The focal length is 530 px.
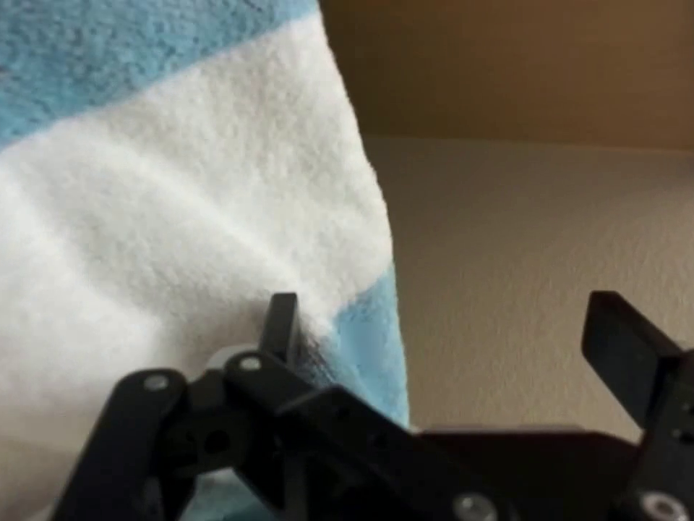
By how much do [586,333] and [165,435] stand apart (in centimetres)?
12.5

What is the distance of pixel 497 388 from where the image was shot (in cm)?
64.2

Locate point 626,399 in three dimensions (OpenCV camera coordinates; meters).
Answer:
(0.073, 0.036, 0.138)

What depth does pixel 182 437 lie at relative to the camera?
10.8cm

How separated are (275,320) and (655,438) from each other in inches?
3.40

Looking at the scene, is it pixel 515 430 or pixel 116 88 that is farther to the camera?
pixel 116 88

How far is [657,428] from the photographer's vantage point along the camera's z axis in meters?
0.088

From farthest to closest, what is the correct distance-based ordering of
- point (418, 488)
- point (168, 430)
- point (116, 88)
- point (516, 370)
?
point (516, 370) > point (116, 88) > point (168, 430) > point (418, 488)

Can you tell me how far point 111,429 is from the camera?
9.3cm

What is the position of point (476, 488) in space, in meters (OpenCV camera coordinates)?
(0.018, 0.031, 0.072)

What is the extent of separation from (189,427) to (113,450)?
2.2 cm

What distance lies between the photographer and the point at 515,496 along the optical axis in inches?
3.19

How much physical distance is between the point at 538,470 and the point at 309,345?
0.263ft

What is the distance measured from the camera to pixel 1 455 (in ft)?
0.426

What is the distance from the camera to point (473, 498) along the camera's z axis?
0.231ft

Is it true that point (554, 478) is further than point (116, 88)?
No

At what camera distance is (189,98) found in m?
0.149

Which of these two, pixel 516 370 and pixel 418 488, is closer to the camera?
pixel 418 488

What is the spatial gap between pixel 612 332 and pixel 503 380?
0.527 meters

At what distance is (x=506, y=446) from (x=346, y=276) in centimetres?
9.1

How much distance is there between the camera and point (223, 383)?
0.370ft

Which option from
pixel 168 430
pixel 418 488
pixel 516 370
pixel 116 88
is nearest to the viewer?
pixel 418 488

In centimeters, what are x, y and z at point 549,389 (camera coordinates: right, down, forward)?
(23.3, 14.8, 60.9)
